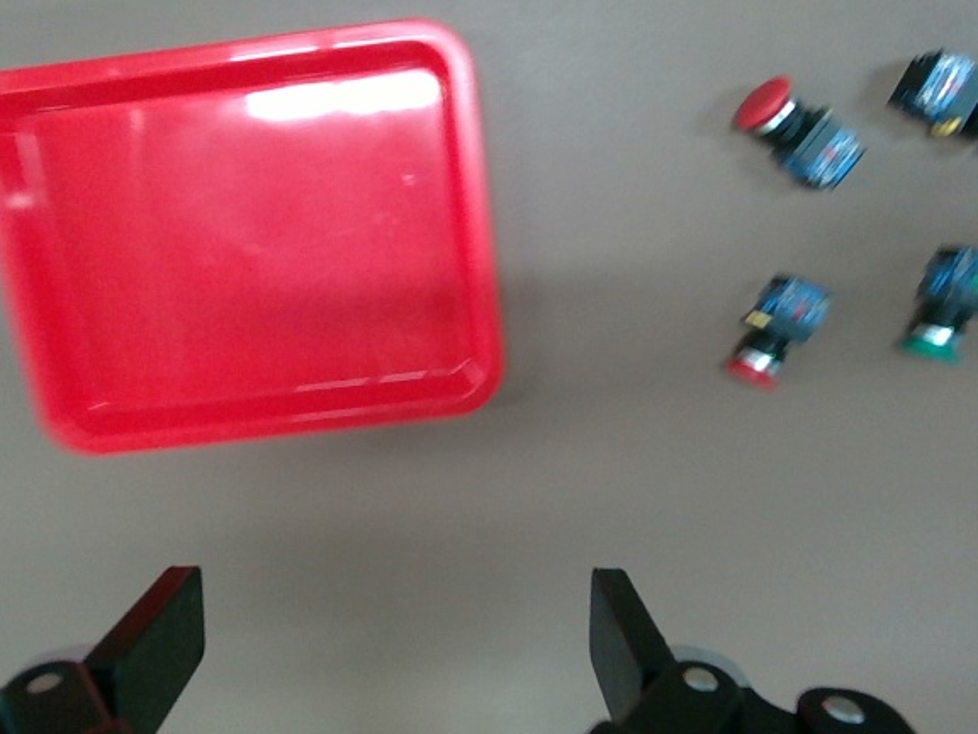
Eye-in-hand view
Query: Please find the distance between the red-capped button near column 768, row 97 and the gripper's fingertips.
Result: 0.409 metres
